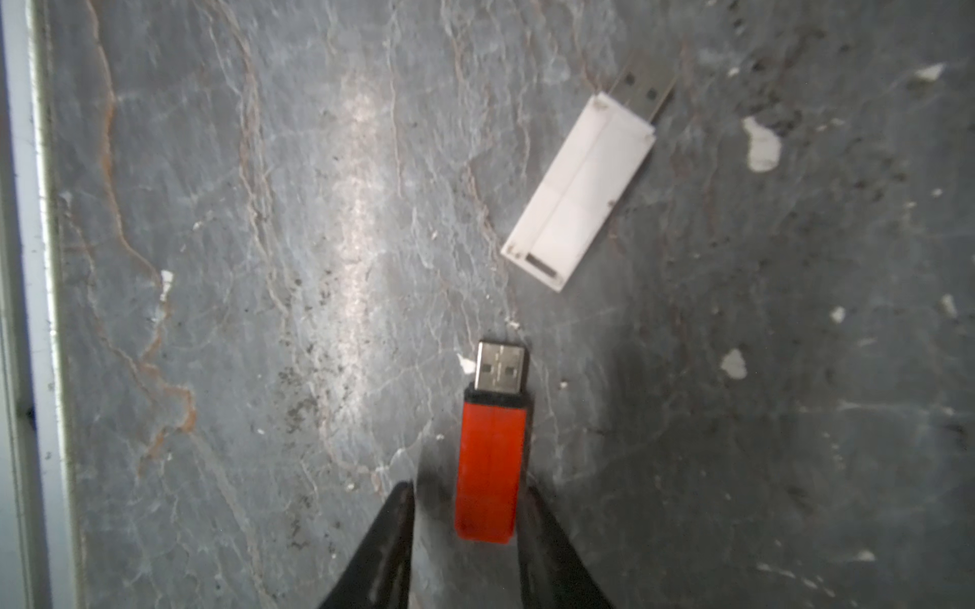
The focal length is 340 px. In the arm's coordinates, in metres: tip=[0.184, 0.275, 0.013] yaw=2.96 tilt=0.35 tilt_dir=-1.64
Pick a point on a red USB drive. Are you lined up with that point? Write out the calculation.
Red USB drive: at (490, 470)
Going straight down, the gripper lands at: (471, 500)
Error right in the picture: about 0.005 m
Error up in the picture: about 0.011 m
Picture right, in the arm's axes = (cos(yaw), sin(yaw)) = (cos(2.96), sin(2.96)) = (-0.984, 0.181)
Picture up, in the arm's axes = (-sin(yaw), cos(yaw)) = (-0.181, -0.984)
Move = error right * picture right + error up * picture up = 0.005 * (-0.984, 0.181) + 0.011 * (-0.181, -0.984) = (-0.007, -0.010) m
Goal = tip + move = (0.184, 0.275) + (-0.007, -0.010) = (0.177, 0.265) m
Distance to move = sqrt((-0.007)^2 + (-0.010)^2) = 0.012 m
Lined up (within 0.02 m)? 0.012 < 0.02, so yes
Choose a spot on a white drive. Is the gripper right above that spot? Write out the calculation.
White drive: at (579, 195)
Going straight down, the gripper lands at: (471, 500)
Error right in the picture: about 0.026 m
Error up in the picture: about 0.077 m
Picture right, in the arm's axes = (cos(yaw), sin(yaw)) = (cos(2.96), sin(2.96)) = (-0.984, 0.181)
Picture up, in the arm's axes = (-sin(yaw), cos(yaw)) = (-0.181, -0.984)
Move = error right * picture right + error up * picture up = 0.026 * (-0.984, 0.181) + 0.077 * (-0.181, -0.984) = (-0.040, -0.071) m
Goal = tip + move = (0.184, 0.275) + (-0.040, -0.071) = (0.144, 0.204) m
Distance to move = sqrt((-0.040)^2 + (-0.071)^2) = 0.081 m
Lined up (within 0.02 m)? 0.081 >= 0.02, so no
